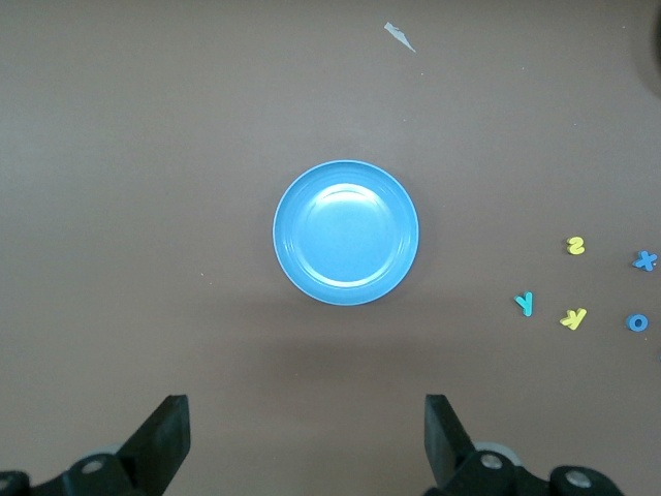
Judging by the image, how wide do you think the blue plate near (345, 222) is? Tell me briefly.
For the blue plate near (345, 222), the width is 197 mm.

